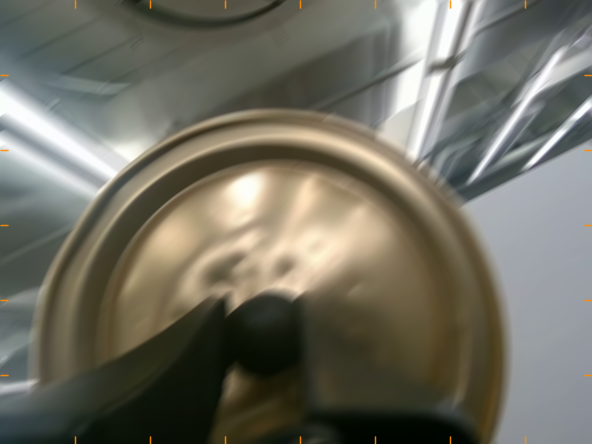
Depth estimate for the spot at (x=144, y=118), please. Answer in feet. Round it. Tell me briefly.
Around 5ft.

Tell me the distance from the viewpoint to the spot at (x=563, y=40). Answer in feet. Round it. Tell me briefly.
Its depth is about 7ft.

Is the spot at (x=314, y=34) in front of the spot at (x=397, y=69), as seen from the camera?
Yes

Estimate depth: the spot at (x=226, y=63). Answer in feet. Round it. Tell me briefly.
I'd estimate 5ft.

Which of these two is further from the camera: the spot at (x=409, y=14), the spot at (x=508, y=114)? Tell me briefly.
The spot at (x=508, y=114), by depth.

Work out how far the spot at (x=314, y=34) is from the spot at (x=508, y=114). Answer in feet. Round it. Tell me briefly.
About 7ft apart.

